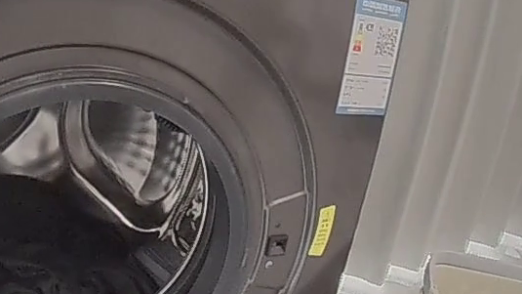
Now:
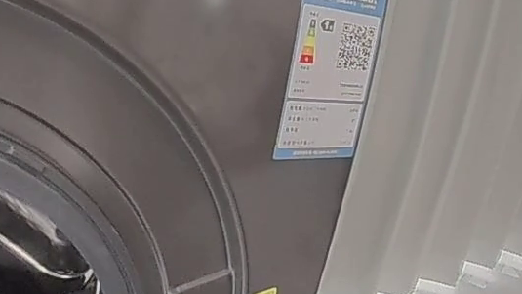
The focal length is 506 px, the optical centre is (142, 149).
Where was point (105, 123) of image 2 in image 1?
[239, 86]
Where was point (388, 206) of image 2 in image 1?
[401, 184]
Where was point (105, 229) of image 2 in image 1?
[233, 156]
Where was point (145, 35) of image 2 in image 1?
[266, 32]
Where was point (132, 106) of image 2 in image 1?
[255, 76]
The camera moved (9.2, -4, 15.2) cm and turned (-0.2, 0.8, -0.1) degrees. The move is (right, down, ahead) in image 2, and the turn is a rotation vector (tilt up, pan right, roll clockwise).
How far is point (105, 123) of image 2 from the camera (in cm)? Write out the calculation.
Same point in image 1: (239, 86)
Lens distortion: small
Without the rotation = (239, 86) rotated by (0.2, -0.8, 0.1) degrees = (232, 85)
Disparity in x = 232 - 105 = 127 px
Pixels from centre = 232 - 142 = 90 px
Depth = (focal length * move right - pixels from centre * move ahead) / disparity = (506 * 9.2 - 90 * 15.2) / 127 = (4655.2 - 1368) / 127 = 3287.2 / 127 = 25.9 cm
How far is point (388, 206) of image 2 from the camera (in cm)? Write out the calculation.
Same point in image 1: (401, 184)
Lens distortion: too large to triangulate
Depth ~ 101.9 cm
